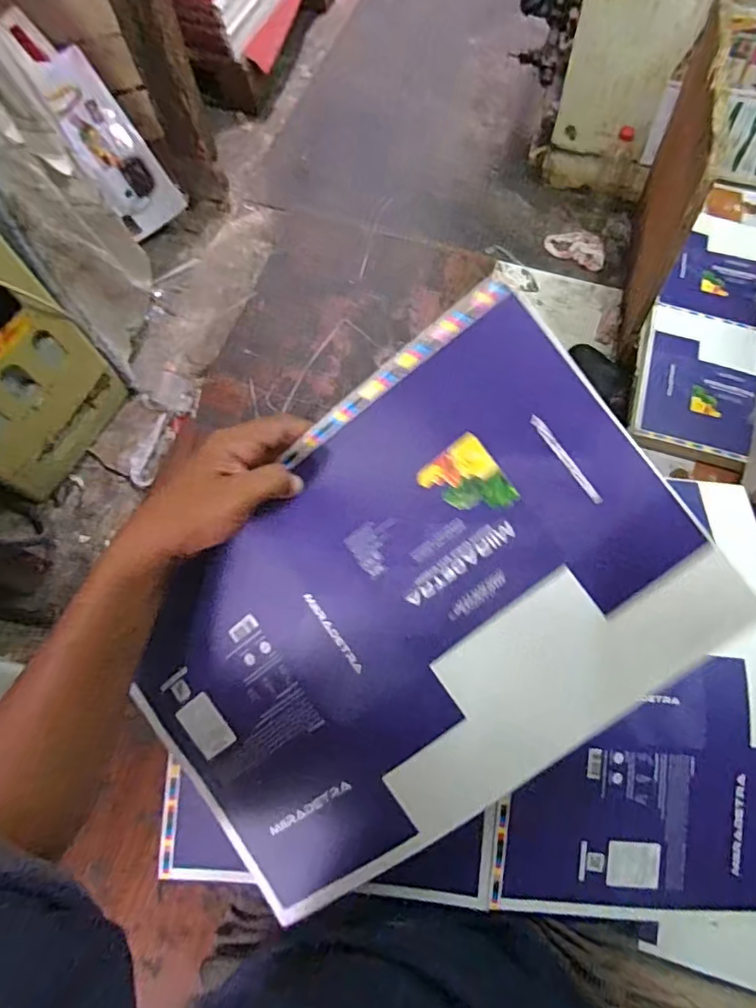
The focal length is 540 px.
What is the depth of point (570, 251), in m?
1.285
